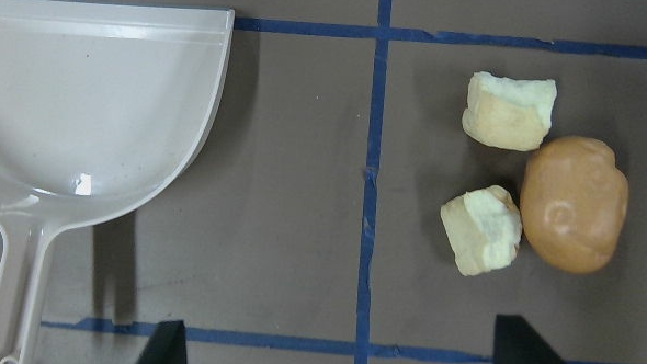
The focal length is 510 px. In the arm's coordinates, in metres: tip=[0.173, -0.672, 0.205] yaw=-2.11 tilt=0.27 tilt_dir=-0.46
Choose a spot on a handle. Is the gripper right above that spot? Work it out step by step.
Handle: pixel (12, 327)
Where the gripper would land: (323, 276)
Gap right in the picture ≈ -0.195 m
Gap up in the picture ≈ -0.023 m
Picture right, in the arm's axes = (cos(yaw), sin(yaw)) = (cos(-2.11), sin(-2.11)) = (-0.513, -0.858)
Picture up, in the arm's axes = (-sin(yaw), cos(yaw)) = (0.858, -0.513)
Move = gap right × picture right + gap up × picture up = -0.195 × (-0.513, -0.858) + (-0.023) × (0.858, -0.513) = (0.080, 0.179) m
New position = tip + move = (0.173, -0.672) + (0.080, 0.179) = (0.253, -0.493) m
Length of the move = √(0.080² + 0.179²) = 0.196 m
Lined up (within 0.02 m)? 0.196 ≥ 0.02, so no
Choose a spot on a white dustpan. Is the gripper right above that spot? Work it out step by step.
White dustpan: pixel (80, 104)
Where the gripper would land: (323, 276)
Gap right in the picture ≈ -0.177 m
Gap up in the picture ≈ 0.127 m
Picture right, in the arm's axes = (cos(yaw), sin(yaw)) = (cos(-2.11), sin(-2.11)) = (-0.513, -0.858)
Picture up, in the arm's axes = (-sin(yaw), cos(yaw)) = (0.858, -0.513)
Move = gap right × picture right + gap up × picture up = -0.177 × (-0.513, -0.858) + 0.127 × (0.858, -0.513) = (0.200, 0.087) m
New position = tip + move = (0.173, -0.672) + (0.200, 0.087) = (0.373, -0.585) m
Length of the move = √(0.200² + 0.087²) = 0.218 m
Lined up (within 0.02 m)? 0.218 ≥ 0.02, so no
